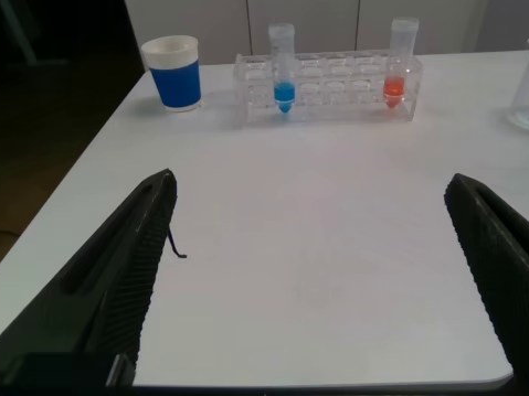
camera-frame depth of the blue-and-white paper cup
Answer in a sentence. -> The distance from the camera to the blue-and-white paper cup is 0.469 meters.
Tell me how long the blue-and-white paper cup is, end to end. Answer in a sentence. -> At full length, the blue-and-white paper cup measures close to 0.105 meters.
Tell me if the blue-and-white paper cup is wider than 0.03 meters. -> yes
